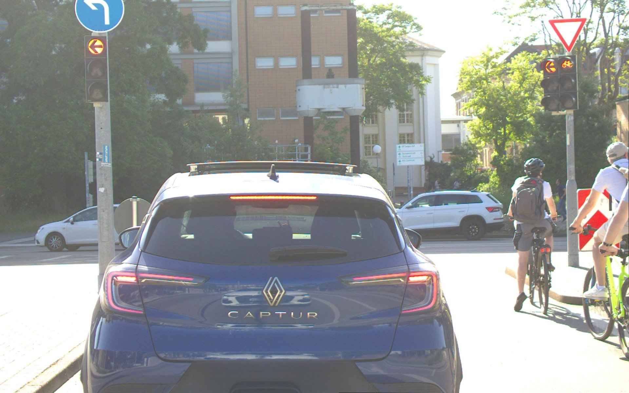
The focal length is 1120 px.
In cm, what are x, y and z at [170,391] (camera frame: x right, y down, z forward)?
(-61, 85, 482)

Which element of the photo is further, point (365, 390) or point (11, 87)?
point (11, 87)

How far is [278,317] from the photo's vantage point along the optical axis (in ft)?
15.6

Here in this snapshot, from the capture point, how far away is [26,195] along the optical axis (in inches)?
2531

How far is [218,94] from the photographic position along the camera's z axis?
79671mm

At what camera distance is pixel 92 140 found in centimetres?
5275

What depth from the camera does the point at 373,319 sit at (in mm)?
4908

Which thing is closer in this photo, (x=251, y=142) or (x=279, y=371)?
(x=279, y=371)

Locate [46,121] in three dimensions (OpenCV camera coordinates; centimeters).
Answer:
(-1213, -324, 5121)

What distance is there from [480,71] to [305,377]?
249 ft

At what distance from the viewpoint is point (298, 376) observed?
4.83 m

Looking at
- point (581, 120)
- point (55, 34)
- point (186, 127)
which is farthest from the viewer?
point (186, 127)

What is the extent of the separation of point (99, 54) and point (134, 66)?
3.03 metres

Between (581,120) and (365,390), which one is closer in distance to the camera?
(365,390)

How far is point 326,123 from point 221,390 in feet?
206

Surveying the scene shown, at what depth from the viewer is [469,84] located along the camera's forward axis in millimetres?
78963

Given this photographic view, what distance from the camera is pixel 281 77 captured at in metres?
79.5

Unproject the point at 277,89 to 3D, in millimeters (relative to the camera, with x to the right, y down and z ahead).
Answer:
(-2493, -7230, 79458)

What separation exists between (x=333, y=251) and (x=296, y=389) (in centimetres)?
62

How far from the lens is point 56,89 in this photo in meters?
52.8

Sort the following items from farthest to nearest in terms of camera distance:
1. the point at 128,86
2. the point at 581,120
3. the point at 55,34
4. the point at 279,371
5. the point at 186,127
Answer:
the point at 186,127 → the point at 128,86 → the point at 55,34 → the point at 581,120 → the point at 279,371

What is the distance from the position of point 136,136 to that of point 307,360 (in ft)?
164

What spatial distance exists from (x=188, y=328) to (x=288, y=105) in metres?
75.0
